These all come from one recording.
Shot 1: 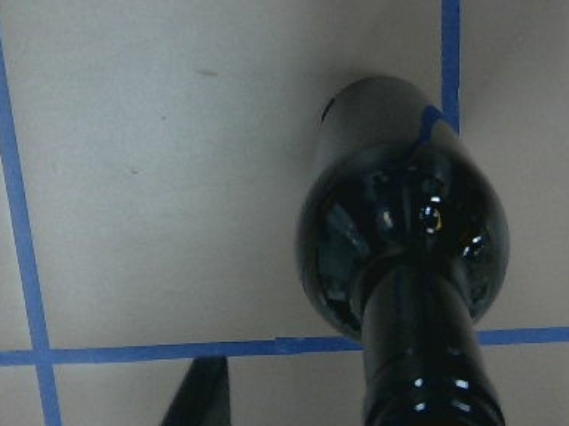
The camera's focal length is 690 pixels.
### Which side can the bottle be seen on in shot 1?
right

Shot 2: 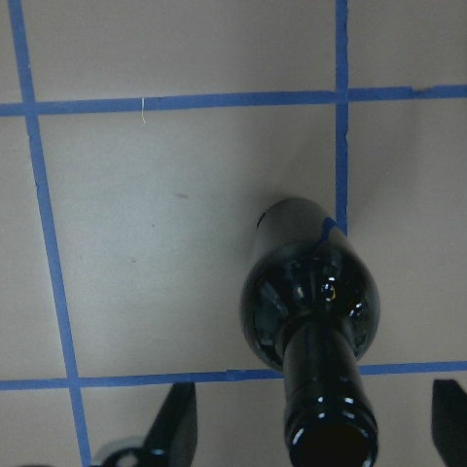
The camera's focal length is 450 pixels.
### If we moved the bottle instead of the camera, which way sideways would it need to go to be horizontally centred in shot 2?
left

